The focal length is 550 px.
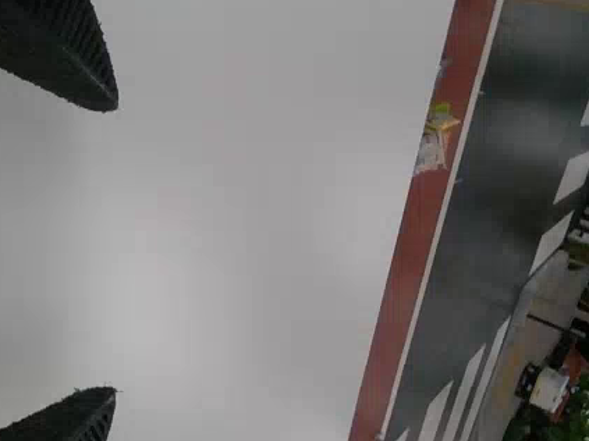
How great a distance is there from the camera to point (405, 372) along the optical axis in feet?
12.613

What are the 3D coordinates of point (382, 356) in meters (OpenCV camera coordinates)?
(0.543, 0.844, 3.317)

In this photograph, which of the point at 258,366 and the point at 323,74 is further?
the point at 258,366

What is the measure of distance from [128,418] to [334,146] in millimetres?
254

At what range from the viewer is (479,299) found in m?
4.901

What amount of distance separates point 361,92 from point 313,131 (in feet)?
0.210

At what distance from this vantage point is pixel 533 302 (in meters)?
7.221

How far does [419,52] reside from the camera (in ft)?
1.667

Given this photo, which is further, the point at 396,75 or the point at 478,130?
the point at 478,130

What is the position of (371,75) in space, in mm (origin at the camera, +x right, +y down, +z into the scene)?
(64, -120, 455)

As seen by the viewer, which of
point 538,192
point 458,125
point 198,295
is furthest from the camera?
point 538,192

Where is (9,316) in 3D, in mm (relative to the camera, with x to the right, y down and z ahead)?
(-138, 47, 273)

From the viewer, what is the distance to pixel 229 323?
41.8 cm

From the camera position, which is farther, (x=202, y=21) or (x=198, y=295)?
(x=198, y=295)

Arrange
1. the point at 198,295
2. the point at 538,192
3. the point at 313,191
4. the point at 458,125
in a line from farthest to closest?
1. the point at 538,192
2. the point at 458,125
3. the point at 313,191
4. the point at 198,295

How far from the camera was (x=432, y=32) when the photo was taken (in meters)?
0.513

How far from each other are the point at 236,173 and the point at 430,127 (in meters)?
1.758

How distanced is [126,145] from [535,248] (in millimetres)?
6628

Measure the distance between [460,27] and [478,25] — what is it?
228mm

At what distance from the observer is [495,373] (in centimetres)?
677.9

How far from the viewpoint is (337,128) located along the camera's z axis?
0.443m

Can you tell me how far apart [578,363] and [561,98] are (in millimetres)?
8604

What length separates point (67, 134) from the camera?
265mm
